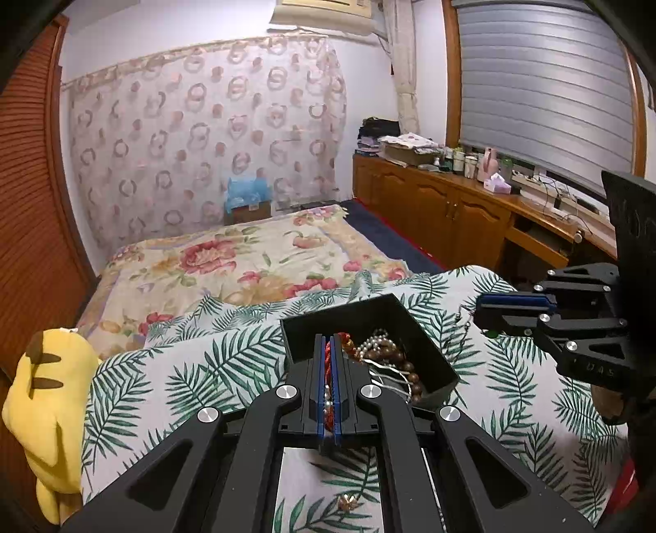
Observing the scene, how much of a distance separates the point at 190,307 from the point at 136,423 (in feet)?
1.987

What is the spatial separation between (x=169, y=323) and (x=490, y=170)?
178.8cm

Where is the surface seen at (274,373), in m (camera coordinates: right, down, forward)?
(-0.057, 0.102, 0.254)

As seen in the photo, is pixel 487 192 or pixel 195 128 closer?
pixel 487 192

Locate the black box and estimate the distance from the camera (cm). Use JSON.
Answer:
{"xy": [431, 349], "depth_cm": 21.6}

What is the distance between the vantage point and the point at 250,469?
47 millimetres

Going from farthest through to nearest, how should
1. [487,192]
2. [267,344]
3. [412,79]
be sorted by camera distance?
[412,79] > [487,192] > [267,344]

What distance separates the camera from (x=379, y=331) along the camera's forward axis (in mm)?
291

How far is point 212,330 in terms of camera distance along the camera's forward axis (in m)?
0.644

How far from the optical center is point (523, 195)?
1.180 meters

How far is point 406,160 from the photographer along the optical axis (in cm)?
159.1

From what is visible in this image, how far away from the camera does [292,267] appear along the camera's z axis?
37.43 inches

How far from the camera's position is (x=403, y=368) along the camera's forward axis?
0.242 m

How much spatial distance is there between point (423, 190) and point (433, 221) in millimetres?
220

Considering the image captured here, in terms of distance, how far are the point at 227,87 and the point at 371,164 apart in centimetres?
132.6

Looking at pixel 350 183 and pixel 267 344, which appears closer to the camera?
pixel 267 344

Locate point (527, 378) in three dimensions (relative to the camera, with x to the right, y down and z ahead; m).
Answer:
(0.249, 0.124, 0.222)

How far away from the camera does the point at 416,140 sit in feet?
5.060
